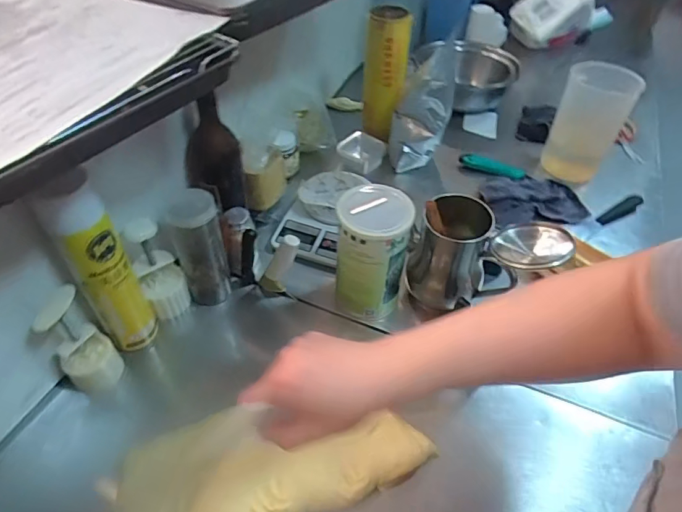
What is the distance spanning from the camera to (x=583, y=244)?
0.799 meters

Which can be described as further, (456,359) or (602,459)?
(602,459)

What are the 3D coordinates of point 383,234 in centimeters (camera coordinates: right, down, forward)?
(5.6, -2.8, 59.7)

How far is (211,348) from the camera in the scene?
2.602 feet

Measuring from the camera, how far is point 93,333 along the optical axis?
0.601 metres

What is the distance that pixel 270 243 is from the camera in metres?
0.811

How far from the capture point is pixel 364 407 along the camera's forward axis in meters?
0.357

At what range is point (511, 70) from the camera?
0.999m

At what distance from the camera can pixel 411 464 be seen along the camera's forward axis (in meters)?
0.566

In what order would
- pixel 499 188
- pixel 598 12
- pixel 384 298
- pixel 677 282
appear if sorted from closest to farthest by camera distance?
pixel 677 282
pixel 384 298
pixel 499 188
pixel 598 12

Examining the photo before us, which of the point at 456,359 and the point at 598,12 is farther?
the point at 598,12

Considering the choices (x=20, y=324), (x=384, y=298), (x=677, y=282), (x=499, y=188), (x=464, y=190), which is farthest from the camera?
(x=464, y=190)

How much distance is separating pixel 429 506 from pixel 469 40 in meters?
0.884

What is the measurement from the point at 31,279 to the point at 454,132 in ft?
2.689

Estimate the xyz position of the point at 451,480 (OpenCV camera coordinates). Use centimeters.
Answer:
(13.8, 28.0, 57.1)

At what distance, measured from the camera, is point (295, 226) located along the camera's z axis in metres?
0.829

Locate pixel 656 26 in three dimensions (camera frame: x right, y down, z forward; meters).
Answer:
(1.053, -0.763, 1.523)

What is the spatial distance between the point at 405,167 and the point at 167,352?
57.3 centimetres

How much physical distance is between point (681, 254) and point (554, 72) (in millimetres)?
1024

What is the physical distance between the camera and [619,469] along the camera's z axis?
0.582 m

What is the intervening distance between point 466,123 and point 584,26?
390 mm

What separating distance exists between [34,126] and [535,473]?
67.2 centimetres
